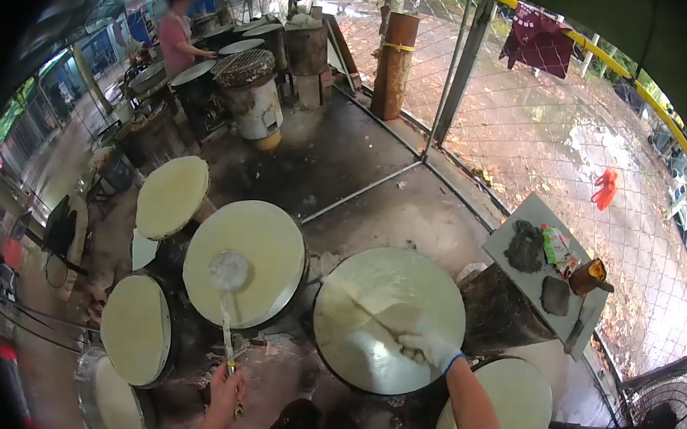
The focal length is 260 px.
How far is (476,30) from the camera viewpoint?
49.94 inches

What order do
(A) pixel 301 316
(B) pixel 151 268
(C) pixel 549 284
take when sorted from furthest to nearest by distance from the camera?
1. (B) pixel 151 268
2. (A) pixel 301 316
3. (C) pixel 549 284

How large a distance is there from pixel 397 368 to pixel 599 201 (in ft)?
5.350

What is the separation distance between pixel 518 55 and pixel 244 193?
7.421 ft

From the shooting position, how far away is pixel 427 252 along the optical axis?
1.545m

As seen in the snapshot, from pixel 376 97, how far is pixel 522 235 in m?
2.097

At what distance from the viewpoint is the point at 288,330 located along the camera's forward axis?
32.33 inches

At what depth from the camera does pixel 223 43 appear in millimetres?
2032

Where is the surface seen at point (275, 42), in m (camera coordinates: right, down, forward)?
(-0.711, -1.714, 2.037)

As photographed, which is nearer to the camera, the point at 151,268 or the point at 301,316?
the point at 301,316

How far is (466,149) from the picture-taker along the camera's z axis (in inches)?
86.77

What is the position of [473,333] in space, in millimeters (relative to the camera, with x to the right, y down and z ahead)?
(533, 490, 871)

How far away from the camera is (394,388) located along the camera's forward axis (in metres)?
0.497

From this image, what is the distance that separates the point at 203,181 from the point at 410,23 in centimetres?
197.1

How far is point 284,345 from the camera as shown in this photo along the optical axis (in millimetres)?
1271

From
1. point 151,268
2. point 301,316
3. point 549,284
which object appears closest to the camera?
point 549,284

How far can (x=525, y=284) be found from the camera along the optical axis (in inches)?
21.15

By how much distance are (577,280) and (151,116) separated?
2706mm

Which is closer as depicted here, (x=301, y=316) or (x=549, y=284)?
(x=549, y=284)

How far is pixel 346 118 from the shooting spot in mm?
2272

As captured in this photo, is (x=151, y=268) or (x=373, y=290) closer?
(x=373, y=290)

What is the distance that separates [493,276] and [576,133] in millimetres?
4538

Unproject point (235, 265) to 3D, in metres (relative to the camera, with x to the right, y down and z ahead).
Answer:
(-0.245, 0.111, 0.531)
